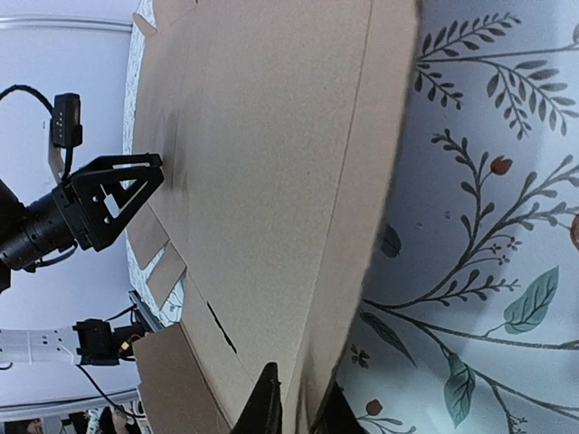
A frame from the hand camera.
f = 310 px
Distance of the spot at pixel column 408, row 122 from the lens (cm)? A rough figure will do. 10 centimeters.
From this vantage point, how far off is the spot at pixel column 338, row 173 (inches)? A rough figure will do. 5 inches.
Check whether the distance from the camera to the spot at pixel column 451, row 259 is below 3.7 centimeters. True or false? False.
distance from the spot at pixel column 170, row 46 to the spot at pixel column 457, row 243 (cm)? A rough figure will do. 38 centimeters.
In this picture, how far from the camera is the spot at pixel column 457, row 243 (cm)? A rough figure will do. 9 centimeters.
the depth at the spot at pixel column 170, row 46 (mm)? 320 millimeters.
